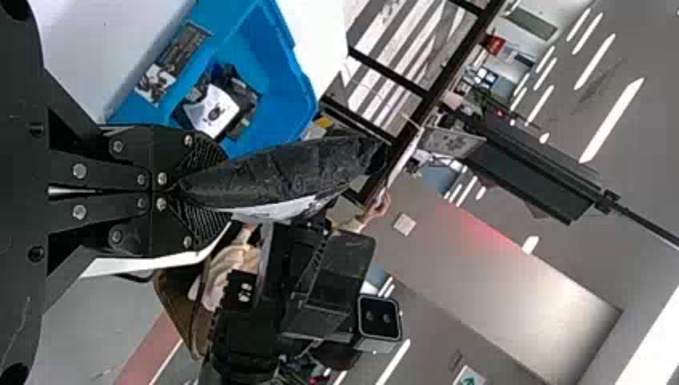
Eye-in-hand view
distance camera the packet seen at (281, 172) Answer: 153 millimetres
Tell me how far into the scene point (76, 198) sits, measured from the camera. Answer: 115 millimetres
Give me the range from the camera to point (119, 231). Answer: 136 millimetres
For this image, determine the depth of point (164, 21). Answer: 360 millimetres
How distant is point (119, 231) from point (425, 350)? Answer: 4650 millimetres
